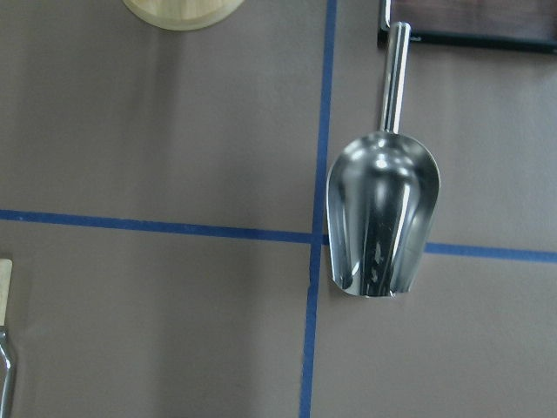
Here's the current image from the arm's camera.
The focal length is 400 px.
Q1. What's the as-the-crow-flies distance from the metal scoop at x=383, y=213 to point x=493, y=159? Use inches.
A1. 5.2 in

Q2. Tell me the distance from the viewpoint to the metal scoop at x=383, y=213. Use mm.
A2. 354 mm

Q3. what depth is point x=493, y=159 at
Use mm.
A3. 389 mm

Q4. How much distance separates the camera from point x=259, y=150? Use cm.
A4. 39.6 cm

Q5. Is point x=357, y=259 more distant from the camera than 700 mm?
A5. No

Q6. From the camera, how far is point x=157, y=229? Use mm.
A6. 389 mm

